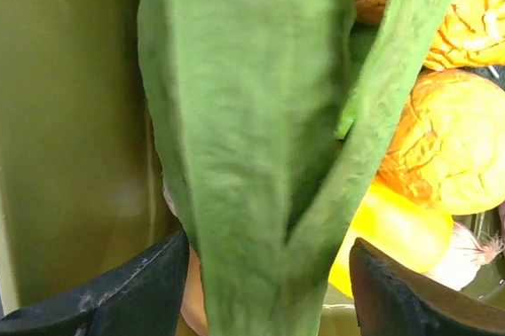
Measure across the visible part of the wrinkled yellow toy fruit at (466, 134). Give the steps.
Actual size ≈ 5.1 cm
Edges: (436, 209), (489, 80)
Apparent size = √((489 − 436)² + (209 − 80)²) = 139 px
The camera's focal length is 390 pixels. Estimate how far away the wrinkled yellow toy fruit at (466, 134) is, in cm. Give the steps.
Distance = focal length × actual size / apparent size = 390 × 5.1 / 139 = 14.3 cm
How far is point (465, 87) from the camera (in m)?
0.135
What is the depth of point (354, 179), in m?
0.111
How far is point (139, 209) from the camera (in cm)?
18.5
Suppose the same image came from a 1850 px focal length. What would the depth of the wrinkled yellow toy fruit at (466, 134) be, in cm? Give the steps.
Distance = focal length × actual size / apparent size = 1850 × 5.1 / 139 = 67.9 cm
